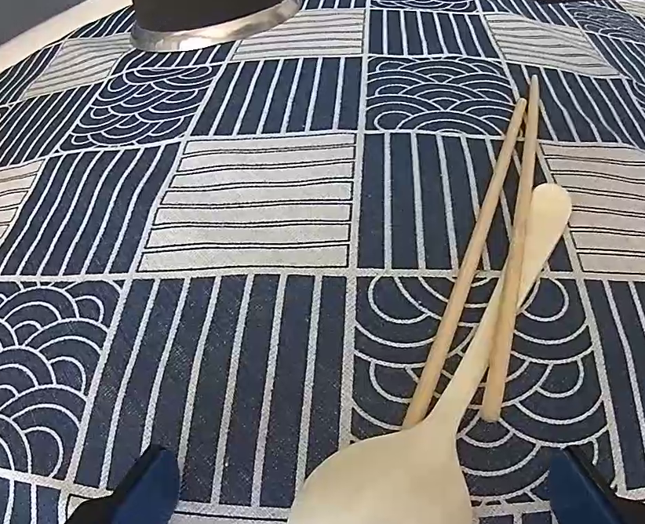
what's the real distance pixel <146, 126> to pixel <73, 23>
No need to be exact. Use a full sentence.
The direct distance between pixel <146, 126> and pixel <73, 23> works out to 23 centimetres.
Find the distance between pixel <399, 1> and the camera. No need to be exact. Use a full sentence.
The z-distance from the camera to pixel <399, 1> is 30 centimetres.
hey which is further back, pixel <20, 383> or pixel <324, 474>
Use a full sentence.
Between pixel <20, 383> and pixel <324, 474>, the greater distance from the camera belongs to pixel <20, 383>.
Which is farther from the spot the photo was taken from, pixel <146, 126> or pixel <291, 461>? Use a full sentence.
From the camera's viewpoint, the farther of pixel <146, 126> and pixel <291, 461> is pixel <146, 126>.
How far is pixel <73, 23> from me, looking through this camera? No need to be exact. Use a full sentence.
Measured from the camera, pixel <73, 23> is 34 centimetres away.
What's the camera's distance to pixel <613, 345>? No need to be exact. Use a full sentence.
The depth of pixel <613, 345> is 13 centimetres.
